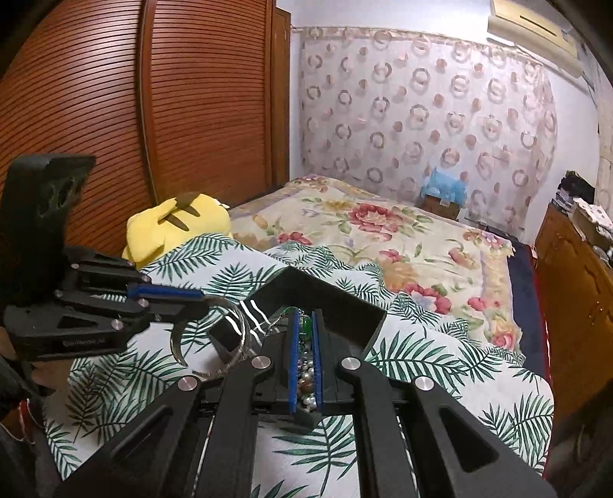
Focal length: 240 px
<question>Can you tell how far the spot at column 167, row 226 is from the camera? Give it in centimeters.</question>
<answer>approximately 61.6 centimetres</answer>
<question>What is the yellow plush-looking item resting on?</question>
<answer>The bed</answer>
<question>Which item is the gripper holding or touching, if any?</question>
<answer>A silvery ring-shaped object</answer>
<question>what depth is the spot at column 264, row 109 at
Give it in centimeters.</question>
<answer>approximately 108.6 centimetres</answer>
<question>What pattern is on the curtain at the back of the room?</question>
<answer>The curtain has a pattern of rings and small rounded spots.</answer>
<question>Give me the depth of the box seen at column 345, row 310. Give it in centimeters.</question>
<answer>approximately 25.0 centimetres</answer>
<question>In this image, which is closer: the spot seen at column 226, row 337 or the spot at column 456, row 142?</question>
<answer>the spot seen at column 226, row 337</answer>
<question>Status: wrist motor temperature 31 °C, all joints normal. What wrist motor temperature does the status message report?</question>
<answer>The reported wrist motor temperature is 31 °C.</answer>
